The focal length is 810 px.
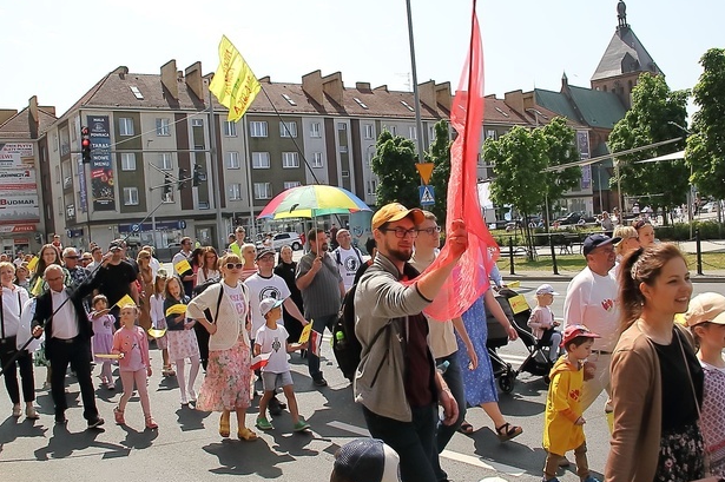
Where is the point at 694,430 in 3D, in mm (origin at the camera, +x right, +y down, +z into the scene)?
(1323, 755, 3217)

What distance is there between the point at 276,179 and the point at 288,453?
2406 inches

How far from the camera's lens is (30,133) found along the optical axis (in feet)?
254

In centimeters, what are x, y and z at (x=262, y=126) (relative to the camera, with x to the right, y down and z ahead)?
(-821, -937, 6689)

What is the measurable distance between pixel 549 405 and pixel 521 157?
1175 inches

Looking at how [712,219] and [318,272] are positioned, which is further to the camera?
[712,219]

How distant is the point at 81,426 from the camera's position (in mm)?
8947

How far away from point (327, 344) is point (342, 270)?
2.56 m

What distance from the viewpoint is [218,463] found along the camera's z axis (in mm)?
7095

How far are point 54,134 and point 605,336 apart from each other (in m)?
71.8

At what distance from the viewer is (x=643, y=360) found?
10.1ft

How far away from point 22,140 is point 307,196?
235 ft

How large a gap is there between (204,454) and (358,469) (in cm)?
499

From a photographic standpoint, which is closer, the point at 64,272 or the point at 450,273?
the point at 450,273

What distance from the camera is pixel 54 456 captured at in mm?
7689

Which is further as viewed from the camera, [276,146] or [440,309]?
[276,146]

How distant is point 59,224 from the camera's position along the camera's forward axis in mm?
72231

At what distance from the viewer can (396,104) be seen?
77179 mm

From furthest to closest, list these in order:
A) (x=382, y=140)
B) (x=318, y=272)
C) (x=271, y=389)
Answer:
(x=382, y=140), (x=318, y=272), (x=271, y=389)

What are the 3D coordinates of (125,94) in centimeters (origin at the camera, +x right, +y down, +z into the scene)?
(-1828, -1127, 6299)

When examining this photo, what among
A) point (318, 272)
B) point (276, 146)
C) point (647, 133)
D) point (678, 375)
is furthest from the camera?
point (276, 146)

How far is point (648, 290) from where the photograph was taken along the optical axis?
324 cm

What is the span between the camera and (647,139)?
1649 inches
